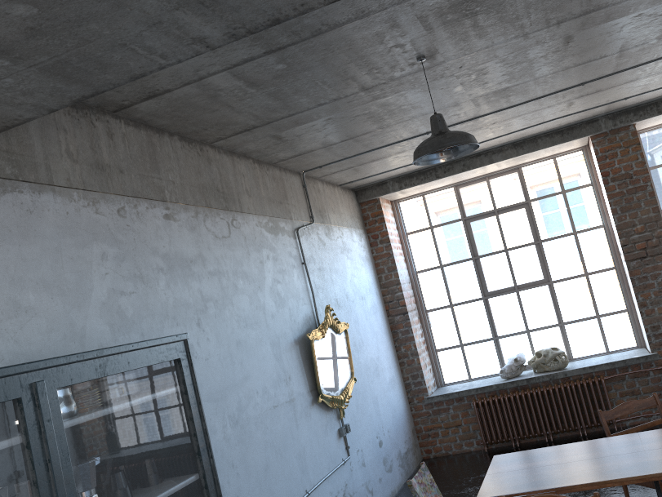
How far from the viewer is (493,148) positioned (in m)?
9.77

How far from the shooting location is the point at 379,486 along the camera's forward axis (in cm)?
810

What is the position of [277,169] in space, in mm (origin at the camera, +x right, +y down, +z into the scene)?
(-564, -840, 7668)

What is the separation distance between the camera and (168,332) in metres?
4.89

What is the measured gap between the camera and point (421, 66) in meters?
5.55

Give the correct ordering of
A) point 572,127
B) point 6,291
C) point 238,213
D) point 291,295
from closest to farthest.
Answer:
1. point 6,291
2. point 238,213
3. point 291,295
4. point 572,127

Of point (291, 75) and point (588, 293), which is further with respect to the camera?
point (588, 293)

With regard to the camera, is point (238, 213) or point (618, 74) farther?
point (618, 74)

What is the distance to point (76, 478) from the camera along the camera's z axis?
293 cm

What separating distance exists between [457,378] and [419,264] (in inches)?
69.5

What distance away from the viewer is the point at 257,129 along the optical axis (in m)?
6.16

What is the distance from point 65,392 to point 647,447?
3700mm

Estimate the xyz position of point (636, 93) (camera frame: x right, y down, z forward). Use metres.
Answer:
(3.53, -1.80, 8.44)

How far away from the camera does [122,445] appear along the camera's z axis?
128 inches

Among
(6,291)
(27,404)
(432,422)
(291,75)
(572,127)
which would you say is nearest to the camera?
(27,404)

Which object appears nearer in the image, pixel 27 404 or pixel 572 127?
pixel 27 404

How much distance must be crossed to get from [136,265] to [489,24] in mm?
2898

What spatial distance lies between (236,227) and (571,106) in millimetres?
4333

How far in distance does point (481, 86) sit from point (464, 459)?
520 centimetres

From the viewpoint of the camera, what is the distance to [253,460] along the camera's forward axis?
18.2 ft

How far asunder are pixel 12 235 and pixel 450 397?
7286 millimetres

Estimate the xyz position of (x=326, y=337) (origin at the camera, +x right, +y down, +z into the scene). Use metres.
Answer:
(-0.05, 0.91, 7.45)

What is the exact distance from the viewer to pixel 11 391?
2.69m
